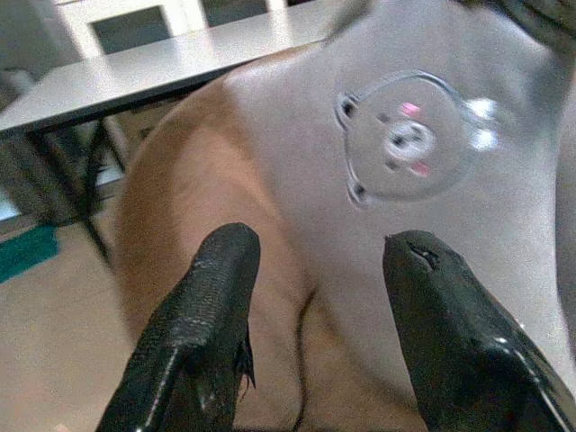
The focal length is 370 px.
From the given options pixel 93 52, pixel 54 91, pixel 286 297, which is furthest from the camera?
pixel 93 52

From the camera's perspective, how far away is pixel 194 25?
1195mm

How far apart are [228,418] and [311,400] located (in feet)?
1.636

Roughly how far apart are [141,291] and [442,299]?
0.383 m

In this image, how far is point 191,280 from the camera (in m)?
0.069

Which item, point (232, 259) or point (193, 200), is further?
point (193, 200)

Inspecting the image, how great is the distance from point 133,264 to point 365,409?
34.5 cm

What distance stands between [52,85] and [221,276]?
104.0 cm

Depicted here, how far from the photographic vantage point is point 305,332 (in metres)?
0.610

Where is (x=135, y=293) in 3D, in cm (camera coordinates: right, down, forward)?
(-16.9, 8.4, 39.4)

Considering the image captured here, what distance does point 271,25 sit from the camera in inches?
37.98

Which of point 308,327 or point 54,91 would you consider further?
point 54,91

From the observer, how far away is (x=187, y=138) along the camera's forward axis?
0.532 meters

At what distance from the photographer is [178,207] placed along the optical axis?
0.455 meters

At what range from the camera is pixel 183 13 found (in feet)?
3.833

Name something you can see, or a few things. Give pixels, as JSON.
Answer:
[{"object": "round printed emblem", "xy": [407, 137]}]

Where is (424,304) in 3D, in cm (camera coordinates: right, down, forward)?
(2.6, 1.8, 7.4)

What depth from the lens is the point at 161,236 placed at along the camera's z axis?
0.427 metres
